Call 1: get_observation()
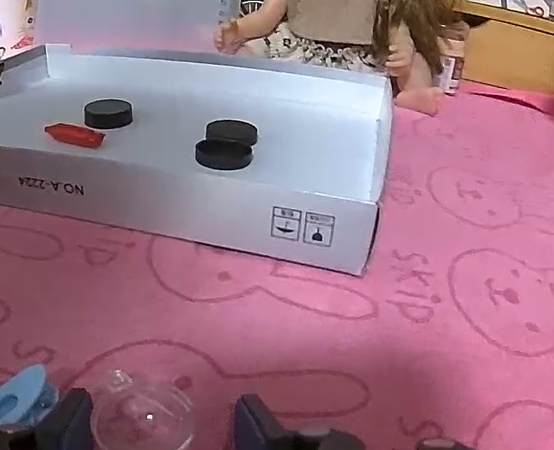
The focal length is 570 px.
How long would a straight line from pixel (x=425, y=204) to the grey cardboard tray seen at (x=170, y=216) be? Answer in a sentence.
It's about 15.0 cm.
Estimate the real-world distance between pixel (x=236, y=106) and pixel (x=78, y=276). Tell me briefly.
Best guess: 22.6 cm.
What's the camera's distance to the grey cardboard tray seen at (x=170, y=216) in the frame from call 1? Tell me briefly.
Looks like 25.1 cm.
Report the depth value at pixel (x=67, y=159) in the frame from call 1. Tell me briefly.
Looks like 24.7 cm.
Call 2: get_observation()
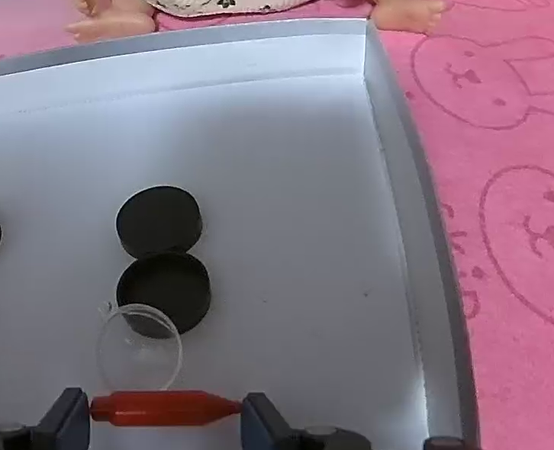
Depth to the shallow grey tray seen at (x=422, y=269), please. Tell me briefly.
18.7 cm from the camera.
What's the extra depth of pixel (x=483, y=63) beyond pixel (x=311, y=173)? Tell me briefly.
5.1 cm behind.
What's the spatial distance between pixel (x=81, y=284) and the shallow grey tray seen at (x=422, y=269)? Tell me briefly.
12.5 cm
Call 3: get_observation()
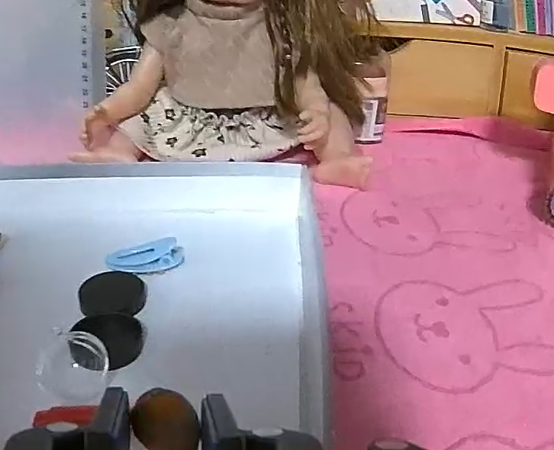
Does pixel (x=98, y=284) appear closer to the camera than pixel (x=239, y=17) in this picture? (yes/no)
yes
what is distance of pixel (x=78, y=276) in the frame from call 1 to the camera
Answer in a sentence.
That's 22.6 cm.
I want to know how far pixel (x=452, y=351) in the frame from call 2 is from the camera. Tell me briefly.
15.3 cm from the camera.
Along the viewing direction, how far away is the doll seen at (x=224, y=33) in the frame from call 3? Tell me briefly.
Roughly 39.0 cm.
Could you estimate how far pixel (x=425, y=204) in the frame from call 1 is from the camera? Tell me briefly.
About 32.0 cm from the camera.
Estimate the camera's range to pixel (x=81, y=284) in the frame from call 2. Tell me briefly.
Somewhere near 20.5 cm.
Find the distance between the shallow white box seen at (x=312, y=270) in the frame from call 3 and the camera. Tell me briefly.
About 25.9 cm from the camera.
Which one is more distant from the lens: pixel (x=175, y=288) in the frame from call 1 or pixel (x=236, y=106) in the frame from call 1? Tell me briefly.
Pixel (x=236, y=106) in the frame from call 1, by depth.
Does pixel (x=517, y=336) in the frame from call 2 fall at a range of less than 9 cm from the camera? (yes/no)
no
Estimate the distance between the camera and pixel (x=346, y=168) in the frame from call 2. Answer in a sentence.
It's 23.6 cm away.
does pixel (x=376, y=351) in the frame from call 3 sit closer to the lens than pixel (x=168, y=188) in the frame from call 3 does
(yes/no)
yes
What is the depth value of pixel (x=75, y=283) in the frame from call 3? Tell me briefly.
About 27.9 cm.
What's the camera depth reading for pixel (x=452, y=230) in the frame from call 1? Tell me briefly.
About 29.5 cm from the camera.
